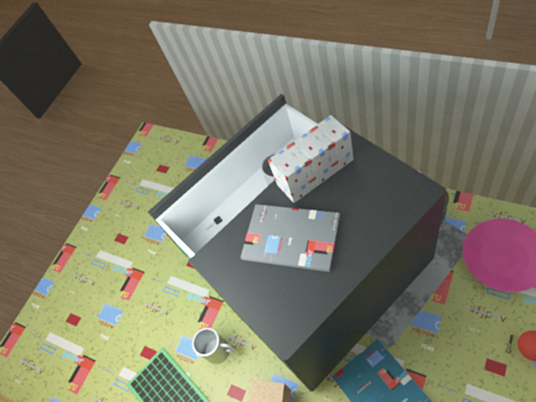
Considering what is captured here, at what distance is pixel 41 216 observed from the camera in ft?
8.260

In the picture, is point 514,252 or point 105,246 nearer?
point 514,252

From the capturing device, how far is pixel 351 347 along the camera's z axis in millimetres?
1162

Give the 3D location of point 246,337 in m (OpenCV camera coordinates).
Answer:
(-0.057, 0.363, 1.252)

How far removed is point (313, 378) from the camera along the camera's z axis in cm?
107.4

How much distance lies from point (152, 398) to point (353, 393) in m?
0.509

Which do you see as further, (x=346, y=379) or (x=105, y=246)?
(x=105, y=246)

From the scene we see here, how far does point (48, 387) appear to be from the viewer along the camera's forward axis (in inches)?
51.37

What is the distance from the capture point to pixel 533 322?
44.02 inches

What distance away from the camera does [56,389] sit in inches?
51.02

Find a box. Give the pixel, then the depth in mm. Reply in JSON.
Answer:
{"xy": [312, 158], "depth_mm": 953}

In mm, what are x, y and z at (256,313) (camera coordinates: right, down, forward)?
(-22, 219, 919)

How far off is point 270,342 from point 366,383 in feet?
1.214

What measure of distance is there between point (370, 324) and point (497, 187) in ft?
2.731

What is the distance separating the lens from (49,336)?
1.385 metres

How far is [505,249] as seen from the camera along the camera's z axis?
47.82 inches

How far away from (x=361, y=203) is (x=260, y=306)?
298 millimetres

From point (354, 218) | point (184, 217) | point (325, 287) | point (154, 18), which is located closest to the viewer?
point (325, 287)

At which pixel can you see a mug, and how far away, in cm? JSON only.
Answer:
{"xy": [208, 344], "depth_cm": 126.2}
